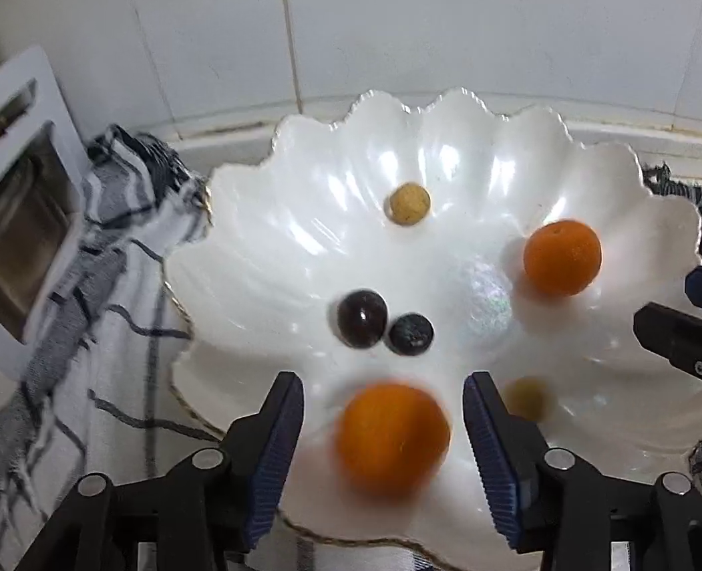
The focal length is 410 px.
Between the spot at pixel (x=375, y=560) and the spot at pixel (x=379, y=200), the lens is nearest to the spot at pixel (x=375, y=560).
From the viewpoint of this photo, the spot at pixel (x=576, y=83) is 0.265 metres away.
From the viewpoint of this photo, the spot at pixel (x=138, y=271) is 0.255 metres away.
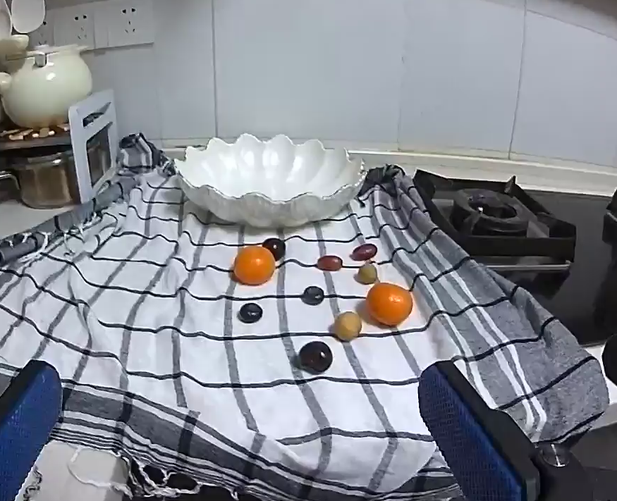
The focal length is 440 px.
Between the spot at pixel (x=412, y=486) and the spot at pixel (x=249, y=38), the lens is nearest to the spot at pixel (x=412, y=486).
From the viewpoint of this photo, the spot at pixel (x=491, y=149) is 0.820 metres away.
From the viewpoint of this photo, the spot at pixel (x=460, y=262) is 0.485 metres away.
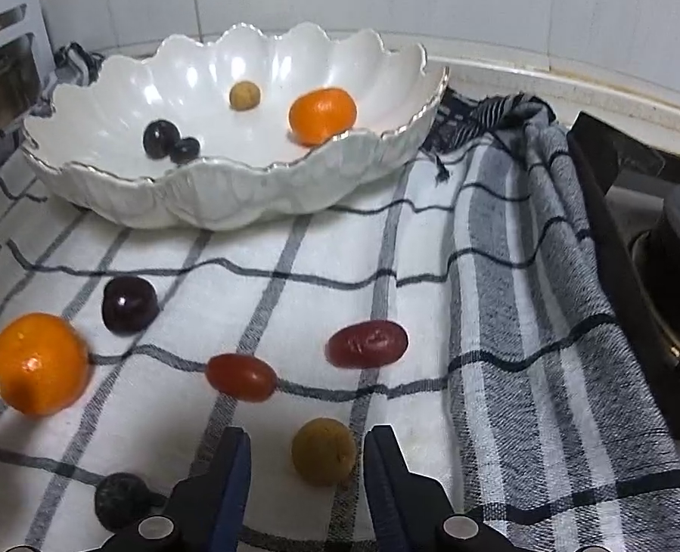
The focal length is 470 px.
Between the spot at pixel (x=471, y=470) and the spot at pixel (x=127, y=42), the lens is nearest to the spot at pixel (x=471, y=470).
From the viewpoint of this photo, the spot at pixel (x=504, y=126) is 0.321 metres away.
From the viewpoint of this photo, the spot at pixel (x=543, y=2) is 0.338 metres away.
